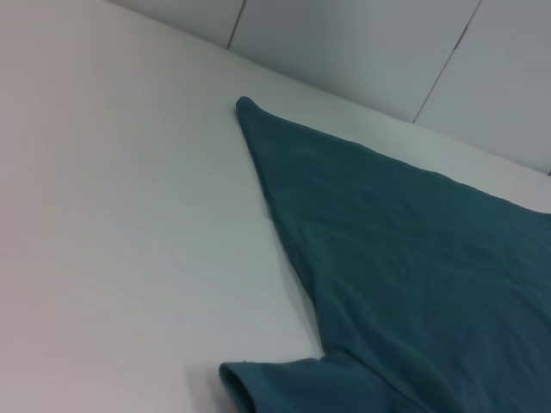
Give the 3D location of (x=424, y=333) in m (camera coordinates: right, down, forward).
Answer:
(0.099, 0.080, 0.340)

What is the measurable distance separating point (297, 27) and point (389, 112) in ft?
0.818

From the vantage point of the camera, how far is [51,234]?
11.05 inches

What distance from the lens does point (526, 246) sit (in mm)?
618

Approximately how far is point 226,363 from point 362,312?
0.111 meters

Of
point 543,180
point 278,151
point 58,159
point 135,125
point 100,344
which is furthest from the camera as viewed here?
point 543,180

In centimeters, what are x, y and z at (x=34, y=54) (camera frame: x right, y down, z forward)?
(-22.7, -15.0, 51.1)

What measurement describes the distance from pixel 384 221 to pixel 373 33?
1.842 ft

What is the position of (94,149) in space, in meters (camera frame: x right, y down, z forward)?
(-0.129, -0.045, 0.389)

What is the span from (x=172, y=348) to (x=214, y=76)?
554 millimetres

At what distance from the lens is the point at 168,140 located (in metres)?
0.461

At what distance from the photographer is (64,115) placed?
1.370 ft

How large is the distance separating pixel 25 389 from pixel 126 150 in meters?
0.242

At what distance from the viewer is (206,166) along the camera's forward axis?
445 millimetres

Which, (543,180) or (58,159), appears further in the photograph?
(543,180)

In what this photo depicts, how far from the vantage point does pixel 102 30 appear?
694 mm

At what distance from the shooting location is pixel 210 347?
0.255 m

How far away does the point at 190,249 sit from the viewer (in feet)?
1.059

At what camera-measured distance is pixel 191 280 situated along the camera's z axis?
0.295 meters

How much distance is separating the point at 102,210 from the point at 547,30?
0.988 m

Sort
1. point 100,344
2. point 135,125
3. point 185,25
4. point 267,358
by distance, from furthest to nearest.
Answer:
point 185,25 > point 135,125 > point 267,358 > point 100,344

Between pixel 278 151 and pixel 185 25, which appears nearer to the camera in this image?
pixel 278 151

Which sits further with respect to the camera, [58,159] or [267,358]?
[58,159]
